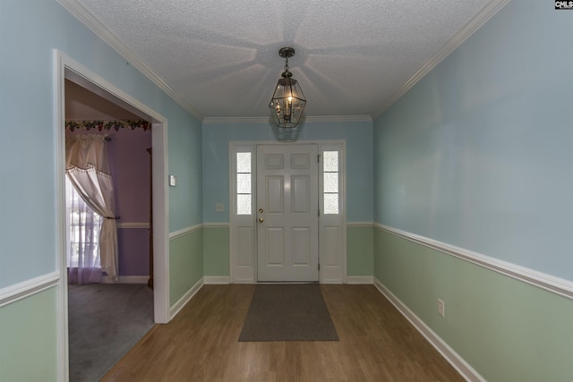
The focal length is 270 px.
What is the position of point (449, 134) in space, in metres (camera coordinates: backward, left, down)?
(-2.10, -1.28, -0.44)

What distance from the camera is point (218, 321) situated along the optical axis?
9.34 ft

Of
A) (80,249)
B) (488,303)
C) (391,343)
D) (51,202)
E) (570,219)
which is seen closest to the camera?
(570,219)

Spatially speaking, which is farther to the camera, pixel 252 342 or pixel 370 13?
pixel 252 342

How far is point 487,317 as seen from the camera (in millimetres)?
1741

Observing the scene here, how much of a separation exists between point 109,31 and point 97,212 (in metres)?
3.01

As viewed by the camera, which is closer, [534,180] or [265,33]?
[534,180]

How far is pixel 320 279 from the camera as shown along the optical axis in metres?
4.05

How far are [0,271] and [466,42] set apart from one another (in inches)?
117

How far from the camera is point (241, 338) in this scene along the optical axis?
99.0 inches

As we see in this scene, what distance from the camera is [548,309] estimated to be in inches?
52.5

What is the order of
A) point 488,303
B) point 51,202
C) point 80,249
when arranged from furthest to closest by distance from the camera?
point 80,249 → point 488,303 → point 51,202

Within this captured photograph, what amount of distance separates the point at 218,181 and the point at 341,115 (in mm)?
2081

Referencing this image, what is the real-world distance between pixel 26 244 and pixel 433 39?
2.83m

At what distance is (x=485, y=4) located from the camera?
63.8 inches

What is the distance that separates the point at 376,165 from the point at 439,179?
1.64 meters

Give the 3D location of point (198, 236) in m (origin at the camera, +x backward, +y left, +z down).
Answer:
(-3.86, 1.26, 0.65)

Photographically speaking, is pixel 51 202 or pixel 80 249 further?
pixel 80 249

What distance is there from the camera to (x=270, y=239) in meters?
4.07

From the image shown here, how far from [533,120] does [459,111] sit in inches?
25.1

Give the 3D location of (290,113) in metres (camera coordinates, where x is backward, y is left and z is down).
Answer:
(-2.06, -0.03, -0.60)

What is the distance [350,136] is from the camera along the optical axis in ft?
13.2

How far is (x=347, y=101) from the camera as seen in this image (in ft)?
11.0
